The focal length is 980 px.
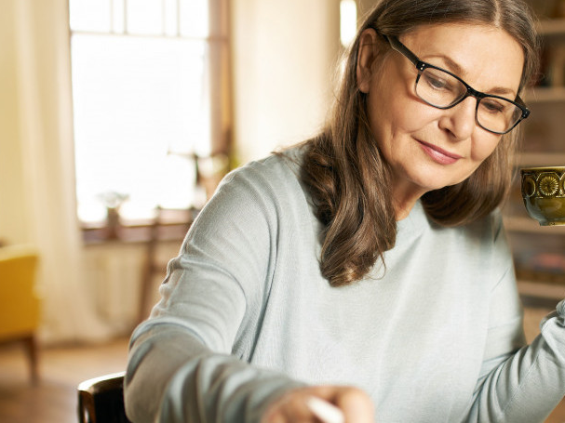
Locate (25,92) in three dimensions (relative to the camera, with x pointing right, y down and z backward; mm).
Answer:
(-1428, -666, -5670)

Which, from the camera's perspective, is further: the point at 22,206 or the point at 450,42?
the point at 22,206

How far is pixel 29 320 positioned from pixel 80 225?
53.8 inches

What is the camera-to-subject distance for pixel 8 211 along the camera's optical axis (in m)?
5.78

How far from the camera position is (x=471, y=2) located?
121 cm

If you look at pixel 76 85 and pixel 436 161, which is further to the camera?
pixel 76 85

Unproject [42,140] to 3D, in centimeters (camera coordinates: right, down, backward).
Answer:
(-135, -40, -573)

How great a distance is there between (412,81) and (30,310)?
3.80 metres

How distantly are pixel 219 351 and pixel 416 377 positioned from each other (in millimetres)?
430

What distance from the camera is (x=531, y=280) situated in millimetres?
4403

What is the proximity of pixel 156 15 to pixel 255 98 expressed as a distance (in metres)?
0.83

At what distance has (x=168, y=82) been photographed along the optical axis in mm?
6369

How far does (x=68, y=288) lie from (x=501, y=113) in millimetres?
4888

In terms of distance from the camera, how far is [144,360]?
0.90m

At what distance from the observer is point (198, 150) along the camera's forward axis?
6.49 metres

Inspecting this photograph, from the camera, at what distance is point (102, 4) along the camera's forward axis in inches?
242

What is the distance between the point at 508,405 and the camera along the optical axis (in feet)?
4.18

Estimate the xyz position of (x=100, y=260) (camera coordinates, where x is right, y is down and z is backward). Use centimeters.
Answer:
(-108, 30, -602)

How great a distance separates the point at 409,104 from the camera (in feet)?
3.98

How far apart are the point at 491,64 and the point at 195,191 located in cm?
515

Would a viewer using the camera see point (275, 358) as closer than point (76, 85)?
Yes
